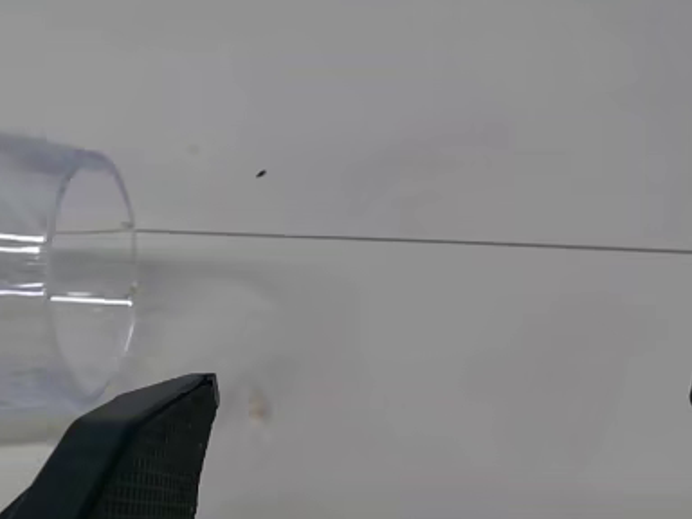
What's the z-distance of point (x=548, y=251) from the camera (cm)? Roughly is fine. 24
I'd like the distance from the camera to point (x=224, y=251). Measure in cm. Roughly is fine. 23
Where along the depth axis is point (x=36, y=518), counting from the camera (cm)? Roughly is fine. 6
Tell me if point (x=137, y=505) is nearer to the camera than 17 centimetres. Yep.
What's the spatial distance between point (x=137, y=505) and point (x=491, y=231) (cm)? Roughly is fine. 19
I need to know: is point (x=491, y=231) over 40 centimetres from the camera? Nope.
